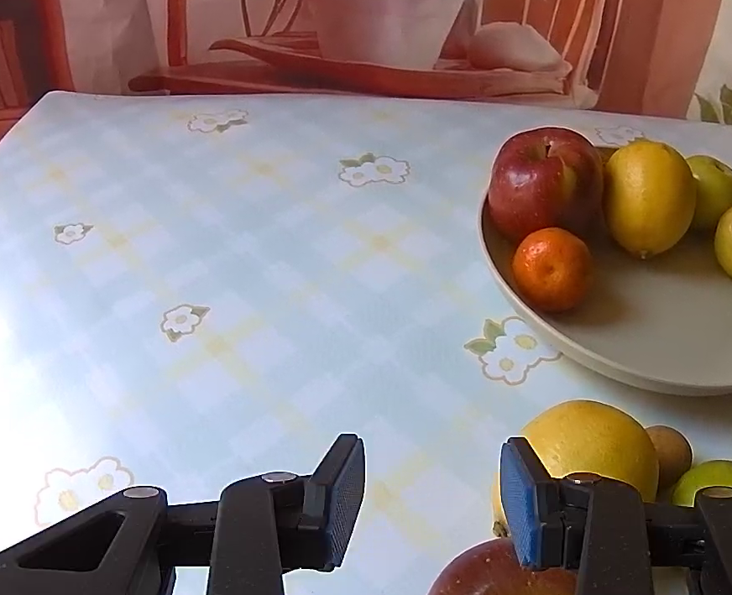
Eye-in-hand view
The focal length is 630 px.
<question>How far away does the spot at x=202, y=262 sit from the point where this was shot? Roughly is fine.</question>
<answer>13 inches</answer>
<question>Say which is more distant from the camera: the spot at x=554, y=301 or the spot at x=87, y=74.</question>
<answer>the spot at x=87, y=74</answer>
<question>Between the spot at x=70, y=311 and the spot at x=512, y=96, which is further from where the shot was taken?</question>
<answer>the spot at x=512, y=96</answer>
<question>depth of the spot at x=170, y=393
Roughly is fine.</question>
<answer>11 inches</answer>
